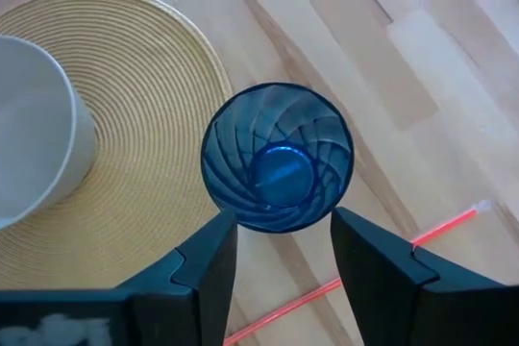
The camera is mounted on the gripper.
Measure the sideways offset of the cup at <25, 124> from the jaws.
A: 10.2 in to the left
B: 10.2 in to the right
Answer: A
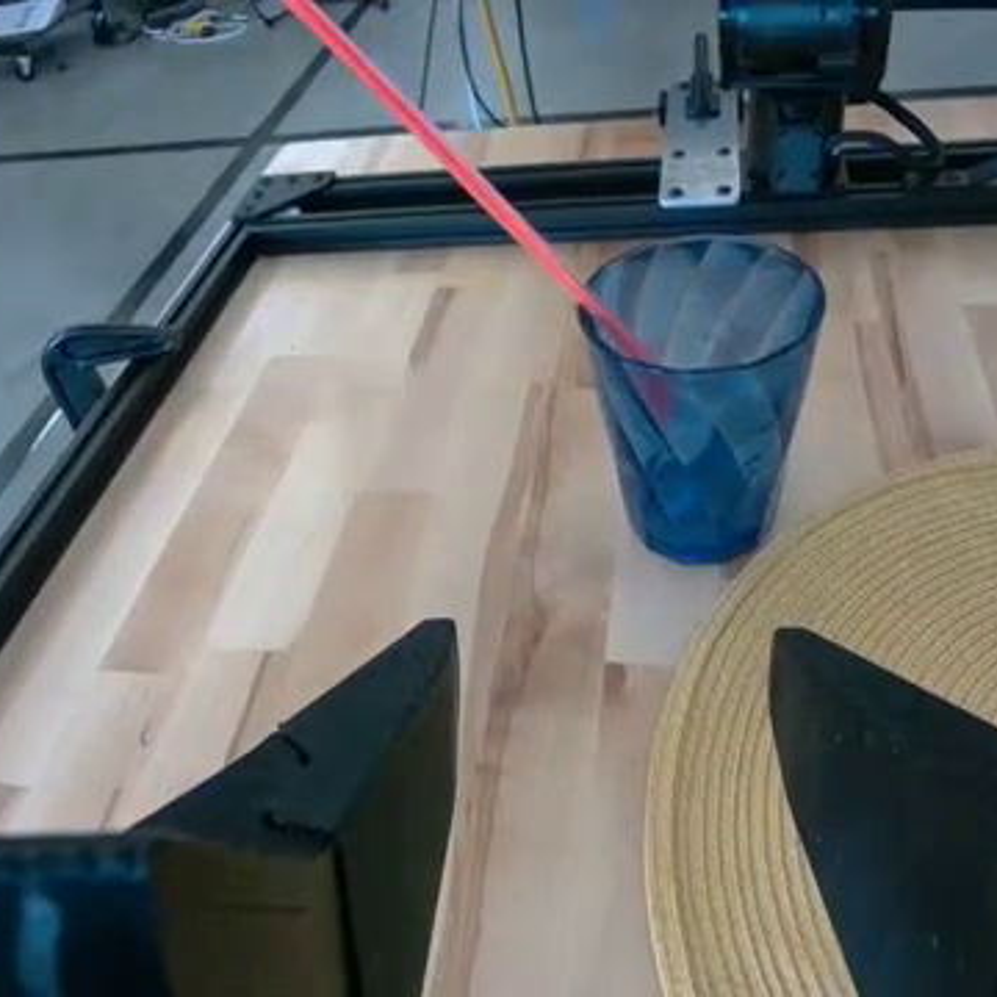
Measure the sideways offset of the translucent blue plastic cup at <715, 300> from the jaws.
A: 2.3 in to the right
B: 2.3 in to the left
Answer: A
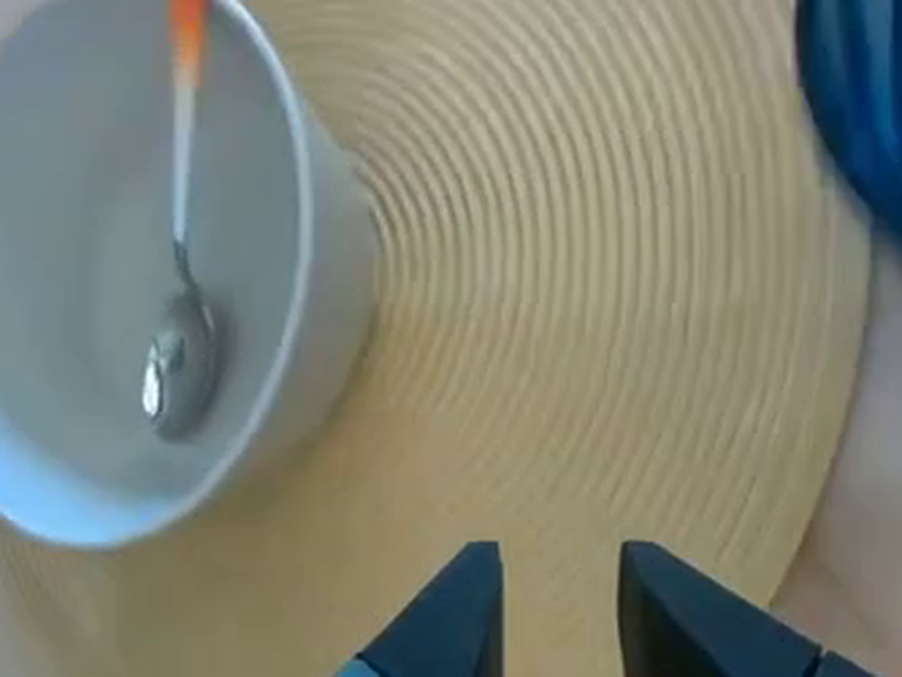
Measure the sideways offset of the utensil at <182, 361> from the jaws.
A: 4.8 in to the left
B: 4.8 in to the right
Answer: A
